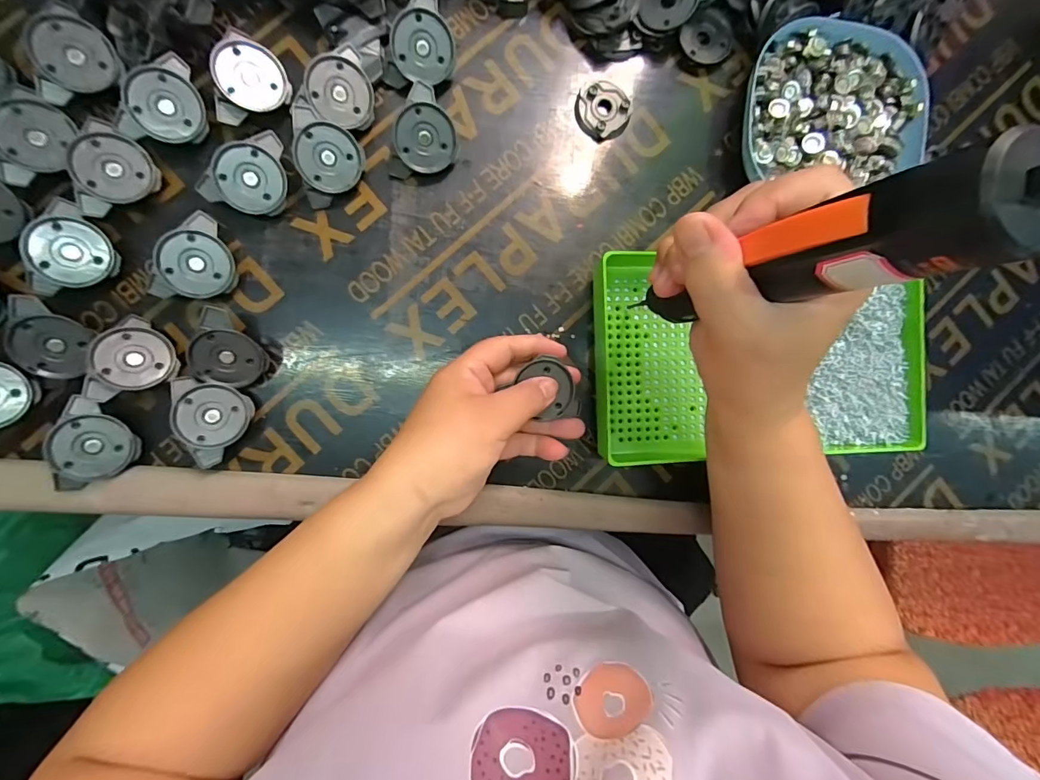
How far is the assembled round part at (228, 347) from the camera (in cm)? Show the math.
Endpoints: (192, 340), (270, 368)
Physical span: about 5.5 cm
Span in pixels = sqrt((270 - 192)^2 + (368 - 340)^2) = 83 px
Focal length: about 450 px
Distance from the camera = focal length * physical span / span in pixels = 450 * 5.5 / 83 = 29.8 cm
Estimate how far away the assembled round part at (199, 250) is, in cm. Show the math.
Endpoints: (197, 210), (196, 299)
Physical span: about 5.9 cm
Span in pixels = sqrt((197 - 196)^2 + (299 - 210)^2) = 89 px
Distance from the camera = focal length * physical span / span in pixels = 450 * 5.9 / 89 = 29.8 cm
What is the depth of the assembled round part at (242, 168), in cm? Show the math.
Endpoints: (195, 185), (288, 186)
Physical span: about 6.2 cm
Span in pixels = sqrt((288 - 195)^2 + (186 - 185)^2) = 93 px
Distance from the camera = focal length * physical span / span in pixels = 450 * 6.2 / 93 = 30.0 cm
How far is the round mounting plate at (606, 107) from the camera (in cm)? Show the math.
Endpoints: (603, 80), (603, 142)
Physical span: about 4.6 cm
Span in pixels = 142 - 80 = 62 px
Distance from the camera = focal length * physical span / span in pixels = 450 * 4.6 / 62 = 33.4 cm
